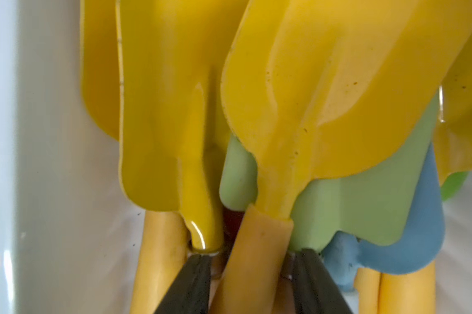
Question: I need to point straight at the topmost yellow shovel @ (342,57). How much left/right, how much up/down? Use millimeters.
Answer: 26 mm right and 66 mm up

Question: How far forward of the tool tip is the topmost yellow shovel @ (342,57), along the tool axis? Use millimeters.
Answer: Around 19 mm

